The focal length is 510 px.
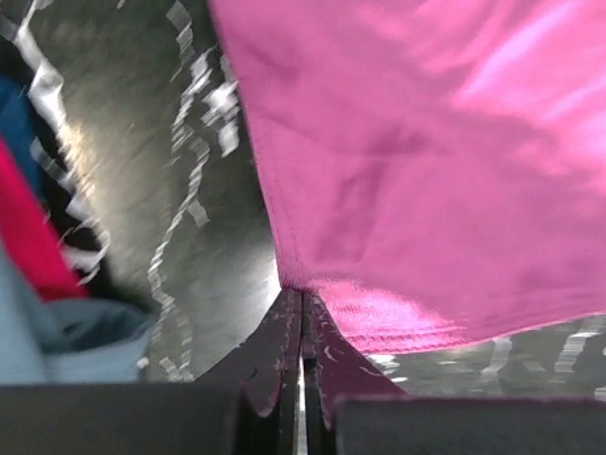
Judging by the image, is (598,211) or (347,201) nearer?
(347,201)

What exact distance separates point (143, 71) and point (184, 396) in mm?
191

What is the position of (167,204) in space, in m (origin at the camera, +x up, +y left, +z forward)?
(0.009, 0.056, 0.215)

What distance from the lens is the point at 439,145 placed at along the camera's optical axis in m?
0.224

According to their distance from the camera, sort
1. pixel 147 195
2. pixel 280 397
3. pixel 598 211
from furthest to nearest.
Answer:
pixel 598 211 → pixel 147 195 → pixel 280 397

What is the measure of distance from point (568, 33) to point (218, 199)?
17.1 cm

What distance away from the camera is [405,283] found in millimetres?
234

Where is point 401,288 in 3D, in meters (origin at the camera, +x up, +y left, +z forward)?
(-0.028, -0.045, 0.234)

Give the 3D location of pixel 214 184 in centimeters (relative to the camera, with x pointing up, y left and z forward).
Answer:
(1.8, 3.7, 21.6)

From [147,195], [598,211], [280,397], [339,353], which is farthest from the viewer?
[598,211]

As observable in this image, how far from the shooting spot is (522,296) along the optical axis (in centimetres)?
24.9

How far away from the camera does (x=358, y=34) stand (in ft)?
0.685

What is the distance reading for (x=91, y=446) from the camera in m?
0.031

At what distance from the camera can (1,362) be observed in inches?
6.17

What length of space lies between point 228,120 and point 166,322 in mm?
92

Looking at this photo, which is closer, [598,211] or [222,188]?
[222,188]

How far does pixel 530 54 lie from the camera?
0.226m

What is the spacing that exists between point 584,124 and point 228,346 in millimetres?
195

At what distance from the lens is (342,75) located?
210mm

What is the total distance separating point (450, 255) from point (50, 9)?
0.628 feet

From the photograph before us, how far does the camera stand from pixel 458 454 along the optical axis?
0.031 meters

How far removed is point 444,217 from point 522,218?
41mm

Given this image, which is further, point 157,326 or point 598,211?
point 598,211
